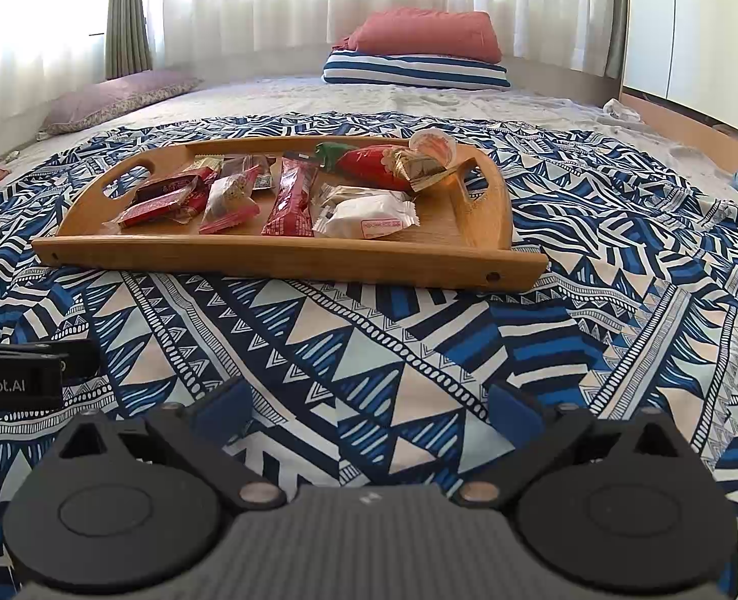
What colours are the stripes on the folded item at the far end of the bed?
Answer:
The stripes are blue and white.
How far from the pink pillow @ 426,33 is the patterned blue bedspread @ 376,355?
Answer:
Around 130.3cm
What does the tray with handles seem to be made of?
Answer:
Light brown wood
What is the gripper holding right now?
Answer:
The gripper isn't holding anything.
